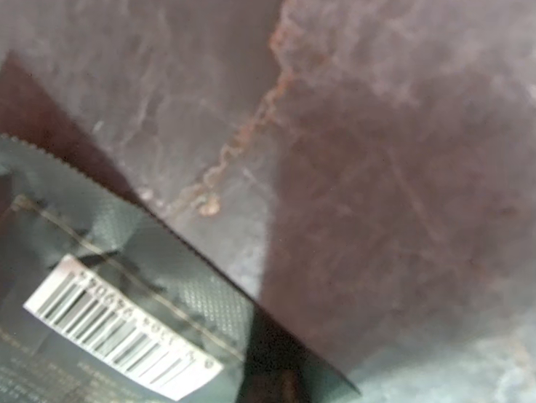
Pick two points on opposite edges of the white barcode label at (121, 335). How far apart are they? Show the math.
Actual span ≈ 3.7 cm
Edges: (44, 280), (196, 389)
Span in the image = sqrt((196 - 44)^2 + (389 - 280)^2) = 187 px
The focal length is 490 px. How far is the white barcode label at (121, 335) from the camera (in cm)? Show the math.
Distance from the camera = focal length * actual span / span in the image = 490 * 3.7 / 187 = 9.7 cm
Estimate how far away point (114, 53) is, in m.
0.07
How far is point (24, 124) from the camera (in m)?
0.08
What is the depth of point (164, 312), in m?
0.09
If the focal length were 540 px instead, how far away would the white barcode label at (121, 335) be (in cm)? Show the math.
Distance from the camera = focal length * actual span / span in the image = 540 * 3.7 / 187 = 10.7 cm
